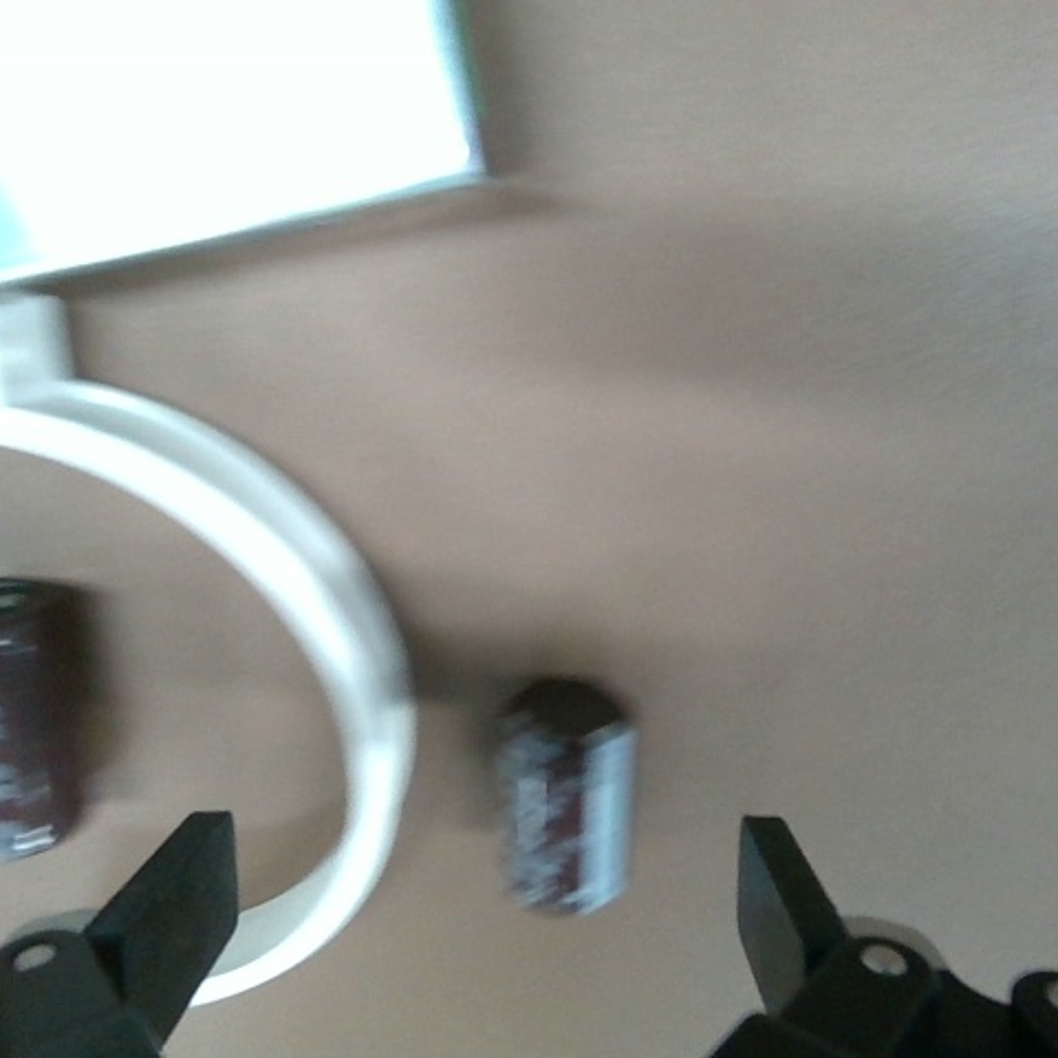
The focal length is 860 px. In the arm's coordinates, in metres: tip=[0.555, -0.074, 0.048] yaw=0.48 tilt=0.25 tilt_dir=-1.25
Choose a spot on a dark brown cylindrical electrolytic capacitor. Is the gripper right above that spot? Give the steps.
Dark brown cylindrical electrolytic capacitor: pixel (569, 739)
Going straight down, the gripper lands at: (499, 772)
Offset right in the picture ≈ 0.016 m
Offset up in the picture ≈ 0.012 m
Picture right, in the arm's axes = (cos(yaw), sin(yaw)) = (cos(0.48), sin(0.48)) = (0.887, 0.462)
Picture up, in the arm's axes = (-sin(yaw), cos(yaw)) = (-0.462, 0.887)
Move = offset right × picture right + offset up × picture up = 0.016 × (0.887, 0.462) + 0.012 × (-0.462, 0.887) = (0.009, 0.018) m
Target = tip + move = (0.555, -0.074) + (0.009, 0.018) = (0.564, -0.056) m
Distance to move = √(0.009² + 0.018²) = 0.02012 m
Lined up (within 0.02 m)? 0.02012 ≥ 0.02, so no
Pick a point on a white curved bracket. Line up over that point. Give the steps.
White curved bracket: pixel (12, 395)
Going straight down, the gripper lands at: (499, 772)
Offset right in the picture ≈ -0.095 m
Offset up in the picture ≈ 0.087 m
Picture right, in the arm's axes = (cos(yaw), sin(yaw)) = (cos(0.48), sin(0.48)) = (0.887, 0.462)
Picture up, in the arm's axes = (-sin(yaw), cos(yaw)) = (-0.462, 0.887)
Move = offset right × picture right + offset up × picture up = -0.095 × (0.887, 0.462) + 0.087 × (-0.462, 0.887) = (-0.124, 0.033) m
Target = tip + move = (0.555, -0.074) + (-0.124, 0.033) = (0.431, -0.041) m
Distance to move = √((-0.124)² + 0.033²) = 0.128 m
Lined up before moving (within 0.02 m)? 0.128 ≥ 0.02, so no
